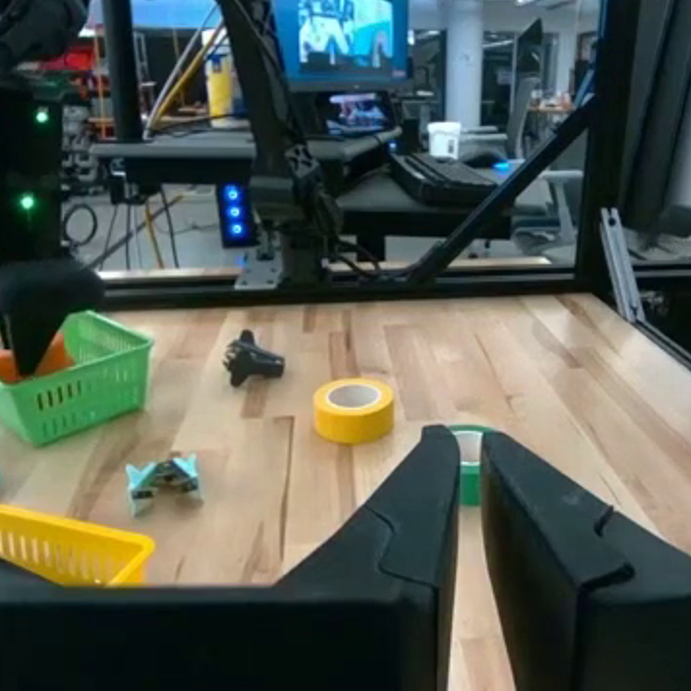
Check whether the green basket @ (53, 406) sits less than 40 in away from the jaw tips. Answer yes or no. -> Yes.
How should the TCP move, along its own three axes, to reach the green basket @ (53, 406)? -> 10.5 in to the left / 5.3 in down / 12.1 in forward.
